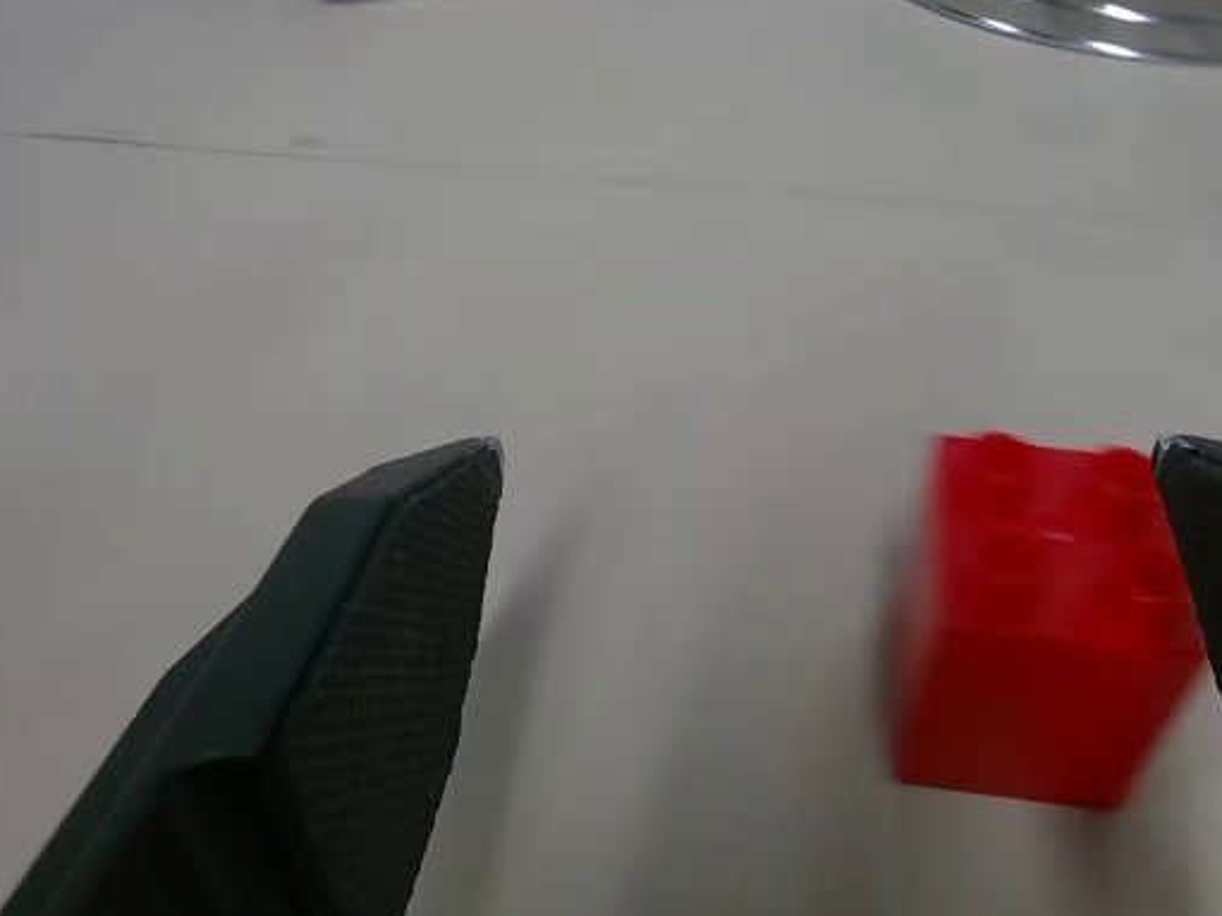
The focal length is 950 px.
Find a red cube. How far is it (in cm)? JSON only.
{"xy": [1036, 611], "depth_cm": 10.0}
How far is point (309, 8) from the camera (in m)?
0.34
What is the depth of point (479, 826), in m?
0.11
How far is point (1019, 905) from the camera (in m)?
0.11
